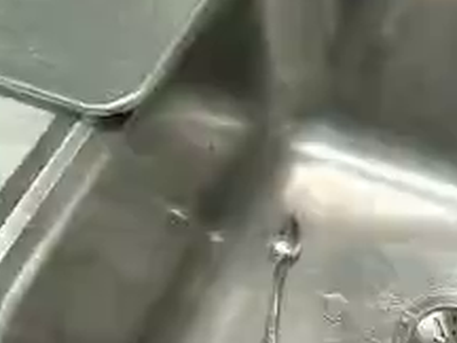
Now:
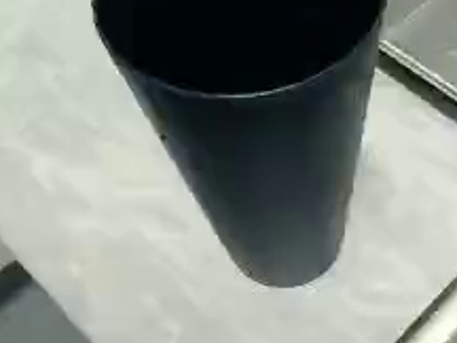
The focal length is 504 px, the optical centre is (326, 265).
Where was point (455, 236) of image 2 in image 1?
out of view
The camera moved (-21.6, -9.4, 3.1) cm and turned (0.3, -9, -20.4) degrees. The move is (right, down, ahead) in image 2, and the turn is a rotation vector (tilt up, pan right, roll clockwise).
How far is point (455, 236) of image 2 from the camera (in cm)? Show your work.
Match in image 1: out of view, so can't triangulate
Depth ≈ 30.5 cm
